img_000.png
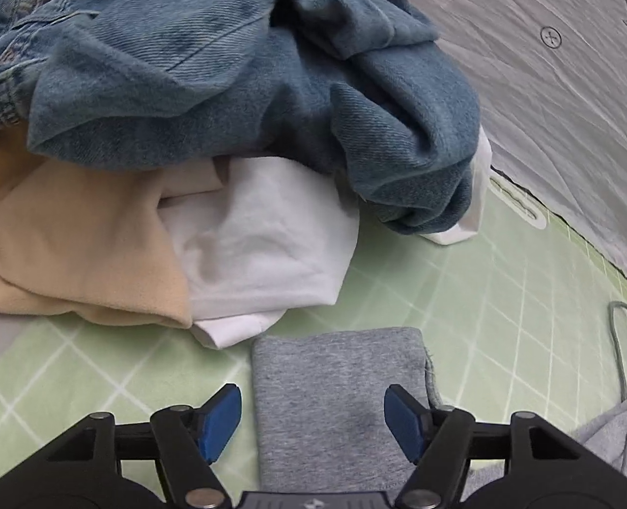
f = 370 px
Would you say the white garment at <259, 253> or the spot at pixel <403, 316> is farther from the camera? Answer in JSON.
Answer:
{"value": "spot at pixel <403, 316>"}
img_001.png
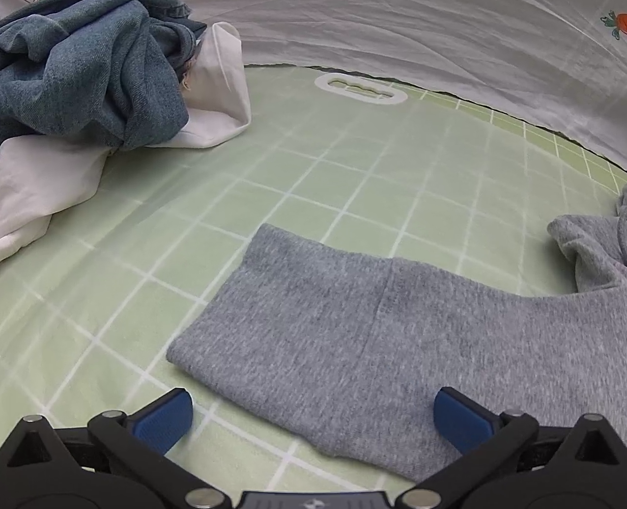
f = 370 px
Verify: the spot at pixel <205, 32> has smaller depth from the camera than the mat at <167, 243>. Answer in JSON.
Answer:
{"value": false}
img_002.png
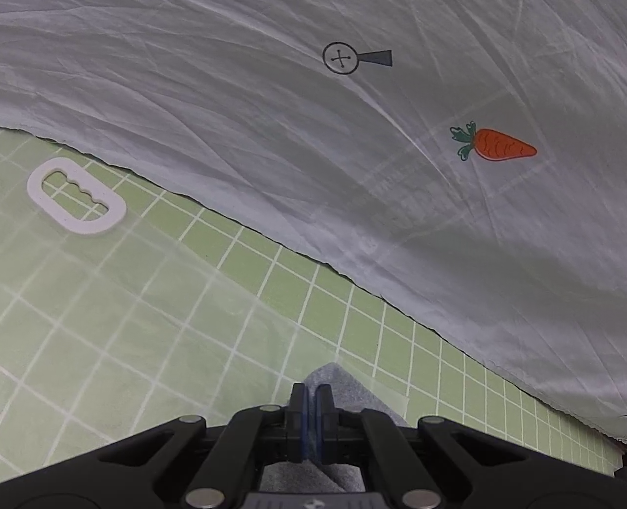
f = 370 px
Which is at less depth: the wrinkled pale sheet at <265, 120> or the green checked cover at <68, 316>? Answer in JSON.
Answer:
{"value": "green checked cover"}
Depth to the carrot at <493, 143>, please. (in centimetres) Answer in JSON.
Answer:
{"value_cm": 27.1}
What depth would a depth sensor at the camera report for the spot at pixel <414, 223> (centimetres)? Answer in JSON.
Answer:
{"value_cm": 33.3}
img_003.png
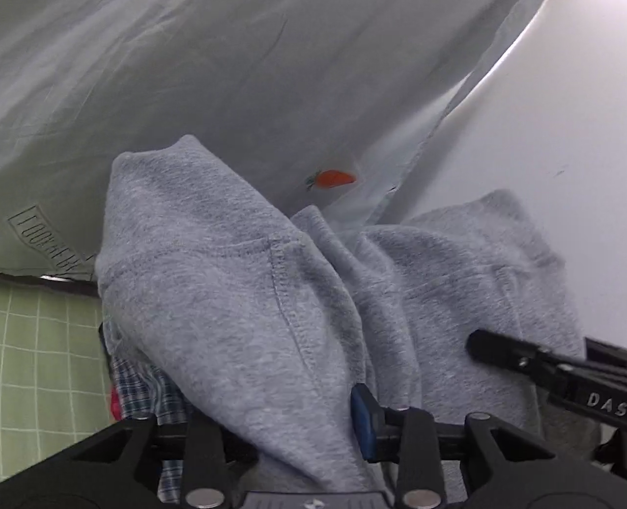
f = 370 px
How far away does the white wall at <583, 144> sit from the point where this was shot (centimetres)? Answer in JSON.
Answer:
{"value_cm": 29.3}
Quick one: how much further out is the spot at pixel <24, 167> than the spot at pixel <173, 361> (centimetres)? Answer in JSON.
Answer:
{"value_cm": 14.7}
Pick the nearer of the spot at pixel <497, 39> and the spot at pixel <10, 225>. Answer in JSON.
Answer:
{"value": "spot at pixel <10, 225>"}
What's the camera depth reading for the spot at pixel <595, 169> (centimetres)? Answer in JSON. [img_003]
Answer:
{"value_cm": 28.0}
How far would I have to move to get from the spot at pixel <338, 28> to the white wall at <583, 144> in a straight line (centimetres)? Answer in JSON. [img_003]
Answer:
{"value_cm": 27.3}
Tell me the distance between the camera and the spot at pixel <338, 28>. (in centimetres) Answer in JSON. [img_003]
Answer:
{"value_cm": 30.9}
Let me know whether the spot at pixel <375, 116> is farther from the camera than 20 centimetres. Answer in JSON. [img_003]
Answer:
{"value": true}
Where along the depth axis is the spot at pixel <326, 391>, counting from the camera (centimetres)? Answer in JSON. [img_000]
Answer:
{"value_cm": 16.9}
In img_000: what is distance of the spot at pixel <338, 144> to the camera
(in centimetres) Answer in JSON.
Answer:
{"value_cm": 16.9}
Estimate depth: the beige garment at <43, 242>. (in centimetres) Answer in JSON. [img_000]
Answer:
{"value_cm": 14.6}
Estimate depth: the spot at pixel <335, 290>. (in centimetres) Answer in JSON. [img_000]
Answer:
{"value_cm": 18.4}
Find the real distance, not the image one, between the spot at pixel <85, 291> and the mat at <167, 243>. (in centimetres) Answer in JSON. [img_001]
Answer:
{"value_cm": 5.8}
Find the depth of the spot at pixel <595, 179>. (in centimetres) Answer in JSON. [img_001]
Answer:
{"value_cm": 28.7}
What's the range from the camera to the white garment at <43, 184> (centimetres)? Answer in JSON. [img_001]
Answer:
{"value_cm": 20.2}
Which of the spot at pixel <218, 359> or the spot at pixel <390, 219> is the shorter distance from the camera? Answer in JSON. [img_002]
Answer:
{"value": "spot at pixel <218, 359>"}
